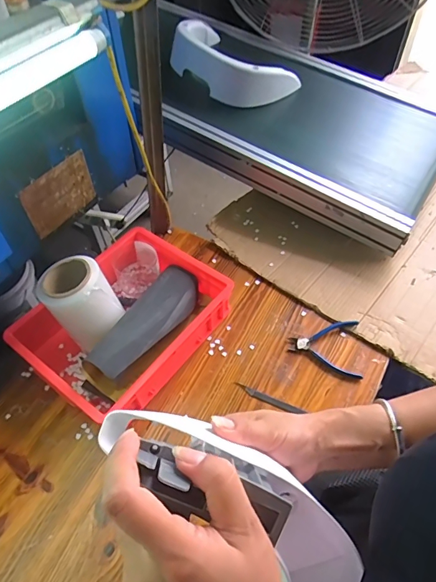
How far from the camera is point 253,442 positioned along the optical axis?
0.309 metres

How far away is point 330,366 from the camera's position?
74.8 centimetres

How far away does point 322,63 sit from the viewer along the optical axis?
1.170 metres

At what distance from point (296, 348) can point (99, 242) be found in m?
1.234

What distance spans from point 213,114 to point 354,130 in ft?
1.144

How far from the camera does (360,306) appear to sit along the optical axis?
0.826 meters

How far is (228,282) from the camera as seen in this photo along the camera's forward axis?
77.4 cm

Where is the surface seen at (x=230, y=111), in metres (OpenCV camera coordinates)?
(0.031, -0.436, 0.998)

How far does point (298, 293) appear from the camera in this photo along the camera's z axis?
2.794ft

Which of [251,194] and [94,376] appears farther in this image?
[251,194]

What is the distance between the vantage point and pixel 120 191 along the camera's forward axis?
2.063 m

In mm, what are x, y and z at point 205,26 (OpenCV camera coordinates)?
(-34, -749, 1163)

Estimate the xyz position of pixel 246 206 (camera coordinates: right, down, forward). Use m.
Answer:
(0.072, -0.208, 1.013)

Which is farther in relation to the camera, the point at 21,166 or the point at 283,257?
the point at 283,257

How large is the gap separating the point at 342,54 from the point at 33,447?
150.6cm

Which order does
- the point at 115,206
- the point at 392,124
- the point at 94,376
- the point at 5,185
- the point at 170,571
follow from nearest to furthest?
the point at 170,571
the point at 94,376
the point at 5,185
the point at 392,124
the point at 115,206

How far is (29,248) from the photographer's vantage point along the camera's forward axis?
90.9cm

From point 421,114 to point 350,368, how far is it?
2.317 feet

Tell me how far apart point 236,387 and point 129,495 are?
552 millimetres

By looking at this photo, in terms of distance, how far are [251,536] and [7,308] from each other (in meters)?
1.539

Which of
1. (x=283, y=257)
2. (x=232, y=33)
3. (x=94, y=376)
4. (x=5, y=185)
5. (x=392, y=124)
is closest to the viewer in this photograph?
(x=94, y=376)

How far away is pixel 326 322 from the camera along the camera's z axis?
0.807 metres

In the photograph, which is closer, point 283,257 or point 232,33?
point 283,257
